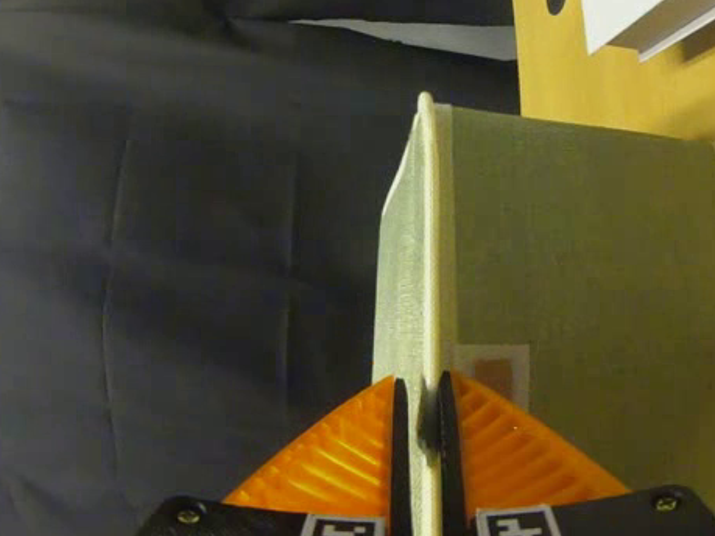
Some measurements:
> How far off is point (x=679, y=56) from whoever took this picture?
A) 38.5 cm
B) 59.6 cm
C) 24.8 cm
C
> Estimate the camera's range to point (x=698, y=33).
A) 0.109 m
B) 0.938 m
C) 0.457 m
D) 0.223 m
D
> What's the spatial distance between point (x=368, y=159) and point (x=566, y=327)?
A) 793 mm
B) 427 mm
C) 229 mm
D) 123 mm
A
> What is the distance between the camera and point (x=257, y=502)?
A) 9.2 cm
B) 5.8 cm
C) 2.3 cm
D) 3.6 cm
A
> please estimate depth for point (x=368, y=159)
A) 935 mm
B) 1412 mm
A
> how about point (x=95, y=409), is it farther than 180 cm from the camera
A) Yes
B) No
B
